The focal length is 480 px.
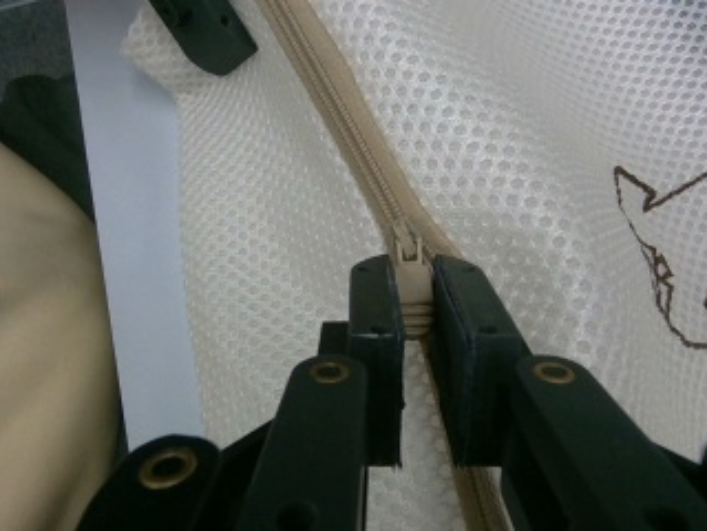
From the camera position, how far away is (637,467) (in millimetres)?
51

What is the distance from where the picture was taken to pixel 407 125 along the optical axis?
0.104 m

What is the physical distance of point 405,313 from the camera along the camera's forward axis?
0.093m

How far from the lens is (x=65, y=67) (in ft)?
3.112

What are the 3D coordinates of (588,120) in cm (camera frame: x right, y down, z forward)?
(7.9, -4.9, 15.8)

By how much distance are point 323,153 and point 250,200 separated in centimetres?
3.0

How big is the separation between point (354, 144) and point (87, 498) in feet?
0.602

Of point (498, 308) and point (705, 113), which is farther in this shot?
point (705, 113)

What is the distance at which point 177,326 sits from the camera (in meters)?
0.147

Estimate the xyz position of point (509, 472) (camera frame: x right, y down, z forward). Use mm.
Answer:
(24, 31, 72)

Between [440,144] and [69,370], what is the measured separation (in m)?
0.180

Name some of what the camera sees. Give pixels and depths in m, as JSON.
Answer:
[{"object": "tan zipper", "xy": [345, 100], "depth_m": 0.108}]

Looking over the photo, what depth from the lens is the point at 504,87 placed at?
0.390 ft

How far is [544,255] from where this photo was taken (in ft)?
0.309

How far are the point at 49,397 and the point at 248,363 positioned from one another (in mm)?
125

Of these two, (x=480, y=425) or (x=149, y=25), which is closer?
(x=480, y=425)

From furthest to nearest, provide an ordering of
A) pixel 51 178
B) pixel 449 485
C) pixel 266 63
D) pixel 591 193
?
pixel 51 178
pixel 266 63
pixel 591 193
pixel 449 485

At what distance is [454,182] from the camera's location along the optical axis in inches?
3.91
